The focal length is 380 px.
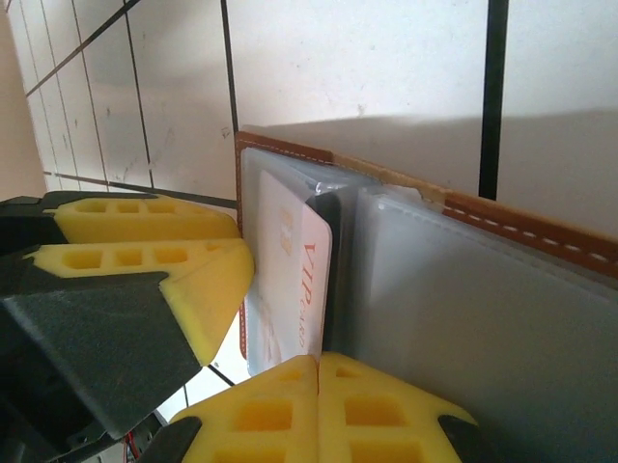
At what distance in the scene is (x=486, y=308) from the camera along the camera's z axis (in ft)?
0.225

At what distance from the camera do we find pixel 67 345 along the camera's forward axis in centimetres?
9.8

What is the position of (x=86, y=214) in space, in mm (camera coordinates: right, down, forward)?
(-77, -7, 132)

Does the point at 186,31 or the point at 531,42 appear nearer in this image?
the point at 531,42

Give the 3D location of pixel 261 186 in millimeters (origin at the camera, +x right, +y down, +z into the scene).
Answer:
(-15, -16, 122)

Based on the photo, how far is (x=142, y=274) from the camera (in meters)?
0.105

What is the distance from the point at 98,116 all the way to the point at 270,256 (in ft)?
0.786

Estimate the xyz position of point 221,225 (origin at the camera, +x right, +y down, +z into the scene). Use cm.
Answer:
(-3.4, -0.4, 14.9)

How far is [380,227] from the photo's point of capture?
8.5cm

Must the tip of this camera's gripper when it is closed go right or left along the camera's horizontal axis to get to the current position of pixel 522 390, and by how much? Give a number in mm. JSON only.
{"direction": "right", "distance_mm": 35}

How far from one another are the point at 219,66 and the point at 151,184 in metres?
0.108

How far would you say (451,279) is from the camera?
7.3cm

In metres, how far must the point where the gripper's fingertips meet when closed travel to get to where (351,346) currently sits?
0.012

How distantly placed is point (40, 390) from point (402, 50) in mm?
133

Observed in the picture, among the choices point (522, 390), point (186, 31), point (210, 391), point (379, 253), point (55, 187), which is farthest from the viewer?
point (55, 187)

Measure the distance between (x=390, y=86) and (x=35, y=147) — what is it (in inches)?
23.91

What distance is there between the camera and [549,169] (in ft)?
0.240

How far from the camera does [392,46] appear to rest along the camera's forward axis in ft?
0.304

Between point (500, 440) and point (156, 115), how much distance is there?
0.205 meters

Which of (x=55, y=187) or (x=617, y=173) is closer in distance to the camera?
(x=617, y=173)

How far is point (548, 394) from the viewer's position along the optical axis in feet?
0.206

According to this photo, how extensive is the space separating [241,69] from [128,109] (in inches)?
5.04

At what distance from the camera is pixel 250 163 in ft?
0.423

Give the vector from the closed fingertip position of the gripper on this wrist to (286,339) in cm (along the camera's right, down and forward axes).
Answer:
(-0.9, -0.3, 2.1)

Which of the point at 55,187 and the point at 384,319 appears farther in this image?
the point at 55,187

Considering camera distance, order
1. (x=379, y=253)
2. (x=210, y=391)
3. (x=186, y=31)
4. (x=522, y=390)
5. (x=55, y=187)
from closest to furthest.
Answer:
(x=522, y=390)
(x=379, y=253)
(x=186, y=31)
(x=210, y=391)
(x=55, y=187)

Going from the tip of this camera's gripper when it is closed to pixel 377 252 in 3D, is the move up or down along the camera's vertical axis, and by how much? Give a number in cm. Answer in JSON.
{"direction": "up", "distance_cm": 3.1}
